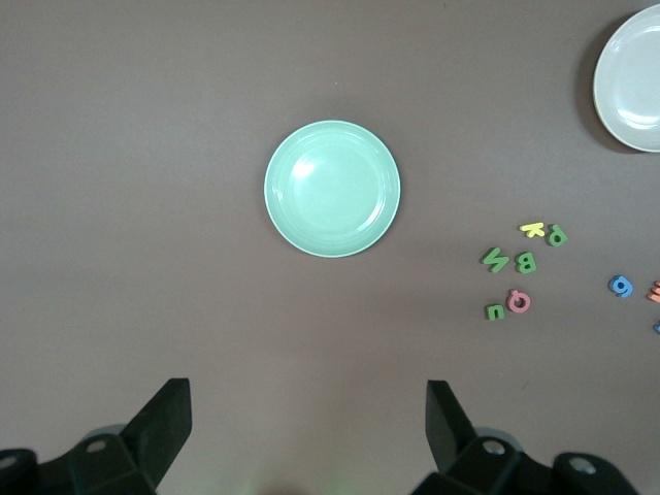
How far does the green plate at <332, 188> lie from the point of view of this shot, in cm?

Approx. 60.9 cm.

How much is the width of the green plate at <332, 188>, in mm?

Approx. 201 mm.

